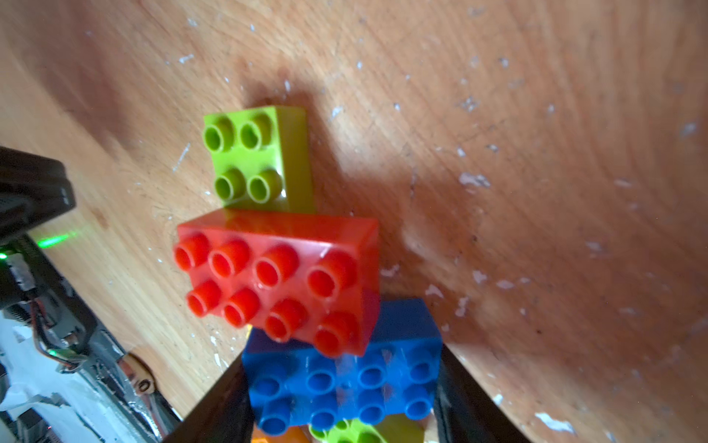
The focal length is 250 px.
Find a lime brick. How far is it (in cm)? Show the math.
Position in the image: (254, 140)
Edge pixels: (214, 167), (308, 158)
Span in pixels = sqrt((308 - 214)^2 + (167 - 158)^2) = 94 px
Actual span ≈ 3.4 cm
Depth = focal length * actual span / span in pixels = 250 * 3.4 / 94 = 9.0 cm
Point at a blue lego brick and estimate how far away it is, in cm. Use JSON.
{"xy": [306, 388], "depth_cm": 8.2}
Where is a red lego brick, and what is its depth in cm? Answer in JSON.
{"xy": [284, 272], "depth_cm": 6.8}
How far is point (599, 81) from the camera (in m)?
0.06
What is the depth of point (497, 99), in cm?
7.1
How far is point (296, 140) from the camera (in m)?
0.09
